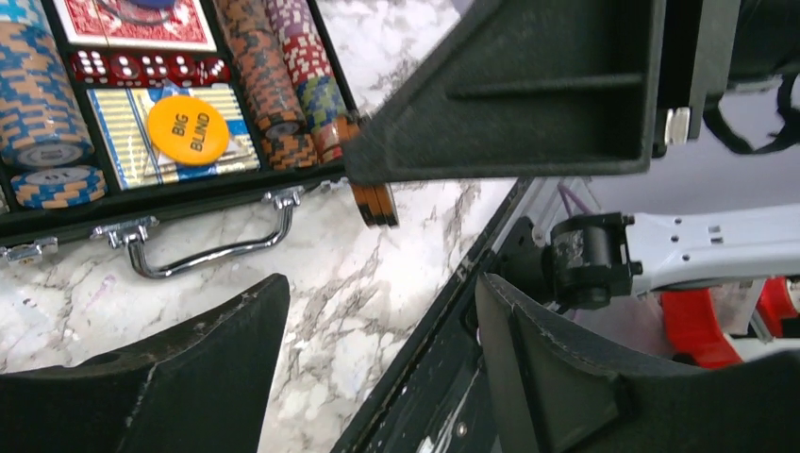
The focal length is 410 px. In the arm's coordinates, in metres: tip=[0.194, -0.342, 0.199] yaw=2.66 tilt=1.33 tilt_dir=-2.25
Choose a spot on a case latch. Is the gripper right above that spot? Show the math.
Case latch: pixel (24, 255)
Spot straight below the gripper: (227, 337)
Offset right in the picture ≈ -0.113 m
Offset up in the picture ≈ 0.029 m
Picture right, in the arm's axes = (cos(yaw), sin(yaw)) = (cos(2.66), sin(2.66)) = (-0.886, 0.463)
Picture up, in the arm's axes = (-sin(yaw), cos(yaw)) = (-0.463, -0.886)
Move = offset right × picture right + offset up × picture up = -0.113 × (-0.886, 0.463) + 0.029 × (-0.463, -0.886) = (0.087, -0.078) m
New position = tip + move = (0.194, -0.342) + (0.087, -0.078) = (0.281, -0.420) m
Length of the move = √(0.087² + (-0.078)²) = 0.117 m
Lined up (within 0.02 m)? 0.117 ≥ 0.02, so no
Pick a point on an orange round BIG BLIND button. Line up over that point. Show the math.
Orange round BIG BLIND button: pixel (187, 126)
Spot straight below the gripper: (227, 337)
Offset right in the picture ≈ -0.057 m
Offset up in the picture ≈ 0.125 m
Picture right, in the arm's axes = (cos(yaw), sin(yaw)) = (cos(2.66), sin(2.66)) = (-0.886, 0.463)
Picture up, in the arm's axes = (-sin(yaw), cos(yaw)) = (-0.463, -0.886)
Move = offset right × picture right + offset up × picture up = -0.057 × (-0.886, 0.463) + 0.125 × (-0.463, -0.886) = (-0.007, -0.137) m
New position = tip + move = (0.194, -0.342) + (-0.007, -0.137) = (0.187, -0.479) m
Length of the move = √((-0.007)² + (-0.137)²) = 0.137 m
Already lined up (within 0.02 m)? 0.137 ≥ 0.02, so no
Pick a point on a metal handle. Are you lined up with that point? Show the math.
Metal handle: pixel (125, 235)
Spot straight below the gripper: (227, 337)
Offset right in the picture ≈ -0.074 m
Offset up in the picture ≈ 0.048 m
Picture right, in the arm's axes = (cos(yaw), sin(yaw)) = (cos(2.66), sin(2.66)) = (-0.886, 0.463)
Picture up, in the arm's axes = (-sin(yaw), cos(yaw)) = (-0.463, -0.886)
Move = offset right × picture right + offset up × picture up = -0.074 × (-0.886, 0.463) + 0.048 × (-0.463, -0.886) = (0.043, -0.077) m
New position = tip + move = (0.194, -0.342) + (0.043, -0.077) = (0.237, -0.419) m
Length of the move = √(0.043² + (-0.077)²) = 0.088 m
Lined up (within 0.02 m)? 0.088 ≥ 0.02, so no
